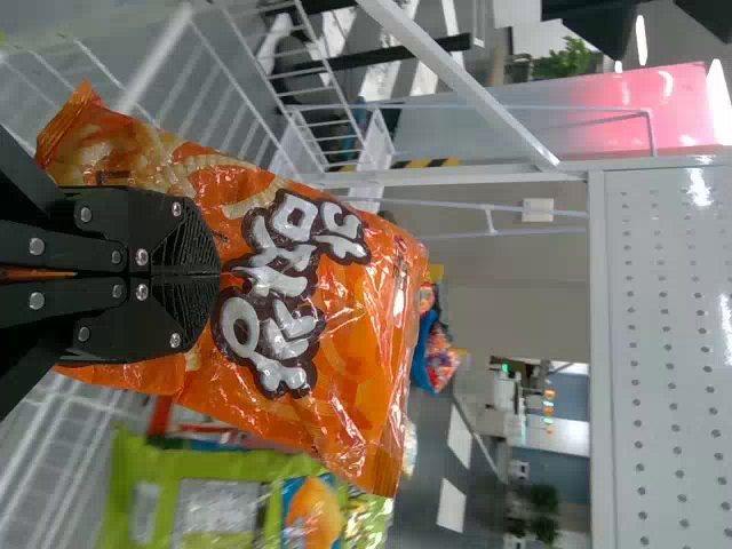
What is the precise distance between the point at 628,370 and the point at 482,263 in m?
1.509

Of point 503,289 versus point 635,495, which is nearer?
point 635,495

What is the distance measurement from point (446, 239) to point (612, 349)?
157.5 cm

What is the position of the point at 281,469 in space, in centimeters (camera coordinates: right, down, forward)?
(-6.5, 14.5, 32.8)

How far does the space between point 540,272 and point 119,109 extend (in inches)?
65.02

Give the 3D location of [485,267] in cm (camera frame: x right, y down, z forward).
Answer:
(46.5, -2.0, 183.7)

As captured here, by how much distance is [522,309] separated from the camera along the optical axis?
1927mm

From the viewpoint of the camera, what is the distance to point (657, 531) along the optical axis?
1.009 feet

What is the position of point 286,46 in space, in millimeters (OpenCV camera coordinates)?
(-419, -1121, 2220)

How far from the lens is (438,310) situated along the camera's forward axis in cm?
175.1

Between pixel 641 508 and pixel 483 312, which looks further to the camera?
pixel 483 312

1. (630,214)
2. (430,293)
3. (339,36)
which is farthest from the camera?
(339,36)

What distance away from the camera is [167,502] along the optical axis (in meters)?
0.312

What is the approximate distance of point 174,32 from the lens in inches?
15.05

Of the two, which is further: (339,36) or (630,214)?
(339,36)

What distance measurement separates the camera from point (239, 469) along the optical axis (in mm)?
324

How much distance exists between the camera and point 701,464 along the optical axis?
31.8 cm

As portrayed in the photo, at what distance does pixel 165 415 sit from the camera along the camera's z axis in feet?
1.179

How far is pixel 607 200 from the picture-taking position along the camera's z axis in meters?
0.444

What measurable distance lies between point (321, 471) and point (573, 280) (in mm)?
1576

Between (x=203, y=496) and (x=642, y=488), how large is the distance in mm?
314

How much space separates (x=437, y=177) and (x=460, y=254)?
139.9cm

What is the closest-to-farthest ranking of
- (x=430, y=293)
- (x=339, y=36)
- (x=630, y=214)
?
(x=630, y=214) < (x=430, y=293) < (x=339, y=36)
